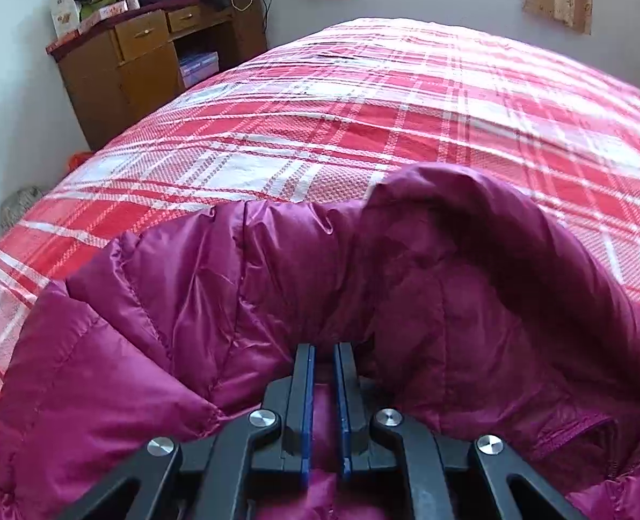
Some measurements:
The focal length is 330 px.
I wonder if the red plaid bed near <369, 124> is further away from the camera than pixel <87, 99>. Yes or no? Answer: No.
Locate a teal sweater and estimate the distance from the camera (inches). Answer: I can't answer that: there isn't a teal sweater in the photo.
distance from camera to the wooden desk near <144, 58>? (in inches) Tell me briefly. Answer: Close to 41.1 in.
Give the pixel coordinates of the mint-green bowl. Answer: I can't see the mint-green bowl here.
